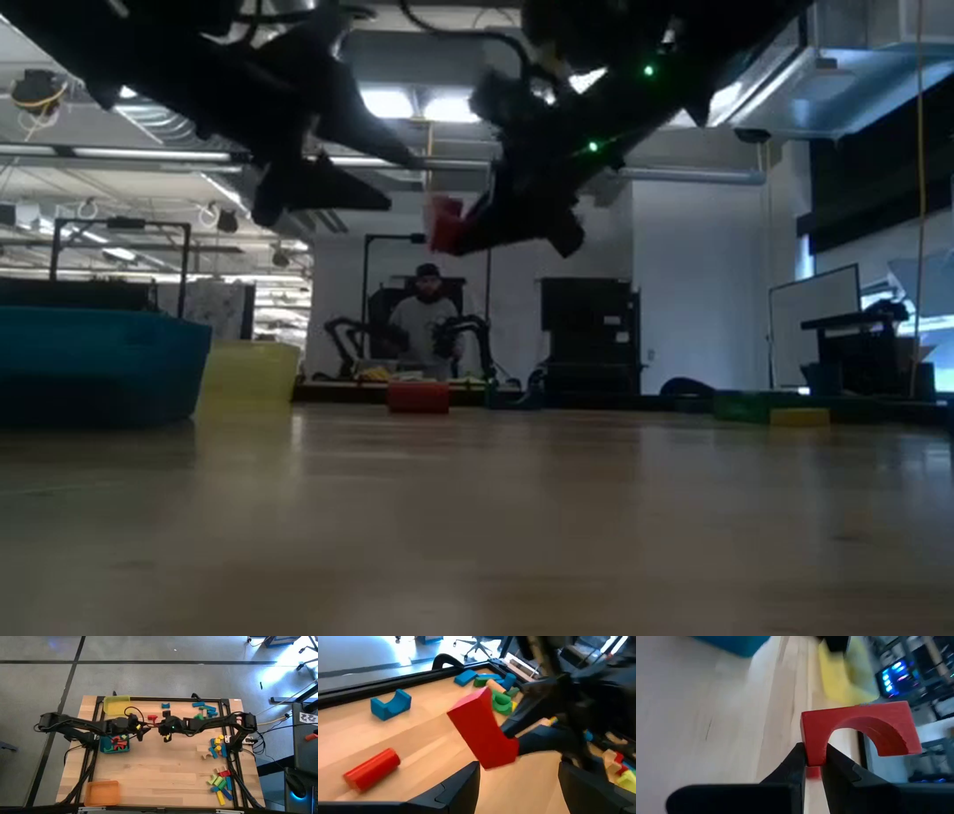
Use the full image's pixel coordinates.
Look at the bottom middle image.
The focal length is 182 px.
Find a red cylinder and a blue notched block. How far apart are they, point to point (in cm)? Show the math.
Red cylinder: pixel (371, 768), depth: about 22.4 cm
Blue notched block: pixel (391, 704), depth: about 32.3 cm
Offset across the image: about 10.5 cm
Depth offset = 32.3 - 22.4 = 9.9 cm
Total distance = sqrt(offset across the image^2 + depth offset^2) = sqrt(10.5^2 + 9.9^2) = 14.4 cm
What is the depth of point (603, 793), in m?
0.066
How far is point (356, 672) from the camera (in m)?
1.616
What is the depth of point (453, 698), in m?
0.435
